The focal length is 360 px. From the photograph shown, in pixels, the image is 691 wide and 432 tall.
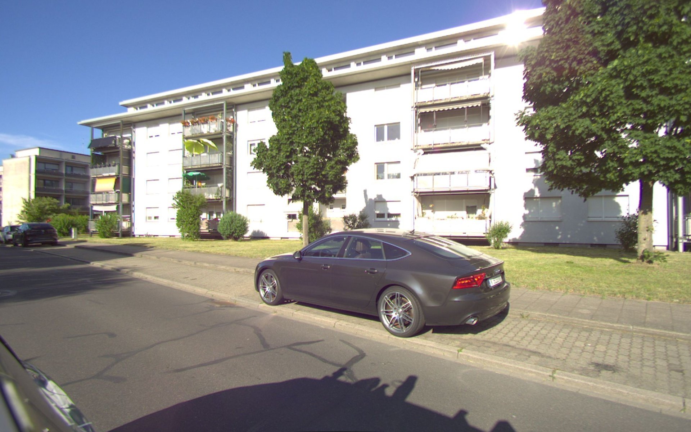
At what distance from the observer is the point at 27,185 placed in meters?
58.2

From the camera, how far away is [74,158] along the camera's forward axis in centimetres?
6417

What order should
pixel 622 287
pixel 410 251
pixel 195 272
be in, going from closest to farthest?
1. pixel 410 251
2. pixel 622 287
3. pixel 195 272

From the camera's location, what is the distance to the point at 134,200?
3763cm

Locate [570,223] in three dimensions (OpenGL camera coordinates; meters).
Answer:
(13.57, -0.50, -21.12)

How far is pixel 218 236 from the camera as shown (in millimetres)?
30738

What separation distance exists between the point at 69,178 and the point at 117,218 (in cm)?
3900

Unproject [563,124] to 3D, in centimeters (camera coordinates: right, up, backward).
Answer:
(577, 227, -926)

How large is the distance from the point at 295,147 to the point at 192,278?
6.32 metres

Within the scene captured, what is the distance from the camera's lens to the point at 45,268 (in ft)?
44.5

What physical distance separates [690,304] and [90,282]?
1335cm

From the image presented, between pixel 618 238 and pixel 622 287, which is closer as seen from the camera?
pixel 622 287

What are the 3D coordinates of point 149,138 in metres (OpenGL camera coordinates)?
(-19.65, 7.71, -37.11)

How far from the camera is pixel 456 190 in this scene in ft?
73.0

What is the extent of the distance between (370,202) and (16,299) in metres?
21.1

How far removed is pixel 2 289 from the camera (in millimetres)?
8859

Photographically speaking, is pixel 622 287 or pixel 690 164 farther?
pixel 690 164

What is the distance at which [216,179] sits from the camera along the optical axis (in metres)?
33.6

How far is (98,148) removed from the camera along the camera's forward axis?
121ft

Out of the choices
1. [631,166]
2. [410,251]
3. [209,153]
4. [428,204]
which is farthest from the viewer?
[209,153]

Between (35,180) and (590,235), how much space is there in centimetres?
7384

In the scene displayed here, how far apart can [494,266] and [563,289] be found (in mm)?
3301

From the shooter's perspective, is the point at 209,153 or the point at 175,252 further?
the point at 209,153
